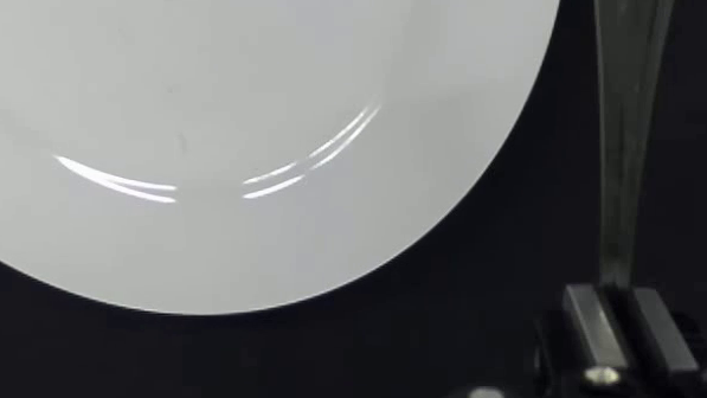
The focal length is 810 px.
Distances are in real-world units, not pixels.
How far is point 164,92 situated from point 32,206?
0.06m

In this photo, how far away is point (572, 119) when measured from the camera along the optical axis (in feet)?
0.83

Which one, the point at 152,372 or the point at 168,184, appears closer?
the point at 168,184

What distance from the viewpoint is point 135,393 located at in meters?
0.33

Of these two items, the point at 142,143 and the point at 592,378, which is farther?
the point at 142,143

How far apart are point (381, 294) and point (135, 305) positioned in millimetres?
83

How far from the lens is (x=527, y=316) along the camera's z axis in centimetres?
27.8

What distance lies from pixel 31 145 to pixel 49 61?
3.0cm

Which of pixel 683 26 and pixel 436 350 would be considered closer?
pixel 683 26

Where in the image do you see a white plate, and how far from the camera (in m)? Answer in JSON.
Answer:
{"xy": [182, 53], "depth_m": 0.268}

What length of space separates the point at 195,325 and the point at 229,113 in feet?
0.28

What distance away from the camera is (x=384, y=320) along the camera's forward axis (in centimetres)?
29.1

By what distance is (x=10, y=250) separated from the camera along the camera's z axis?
0.29 meters

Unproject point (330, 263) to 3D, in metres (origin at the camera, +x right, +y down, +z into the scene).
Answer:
(-0.007, 0.021, 0.268)

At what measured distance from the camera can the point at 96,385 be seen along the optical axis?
330mm

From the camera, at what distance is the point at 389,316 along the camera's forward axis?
0.952 ft

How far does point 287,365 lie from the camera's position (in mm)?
307

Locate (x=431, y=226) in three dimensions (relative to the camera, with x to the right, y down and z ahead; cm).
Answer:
(2.5, 0.9, 25.5)
